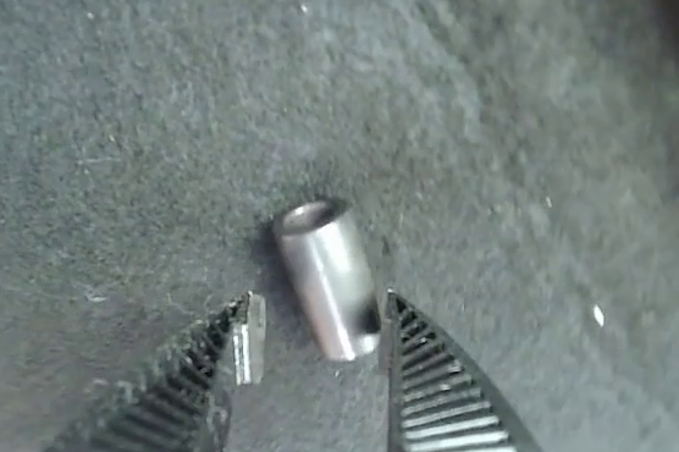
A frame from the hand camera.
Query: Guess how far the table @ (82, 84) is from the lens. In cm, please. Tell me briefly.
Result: The table @ (82, 84) has a depth from the camera of 12.0 cm.
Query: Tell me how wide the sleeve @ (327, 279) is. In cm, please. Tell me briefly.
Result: The span of the sleeve @ (327, 279) from edge to edge is 1.8 cm.
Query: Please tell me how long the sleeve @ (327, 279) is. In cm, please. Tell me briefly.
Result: The span of the sleeve @ (327, 279) along its longest direction is 3.8 cm.
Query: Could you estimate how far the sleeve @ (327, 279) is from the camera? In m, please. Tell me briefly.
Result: Along the camera's viewing axis, the sleeve @ (327, 279) is 0.119 m out.
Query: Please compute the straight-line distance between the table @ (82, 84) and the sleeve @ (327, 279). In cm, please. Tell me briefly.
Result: Between the table @ (82, 84) and the sleeve @ (327, 279), the distance is 6.8 cm.
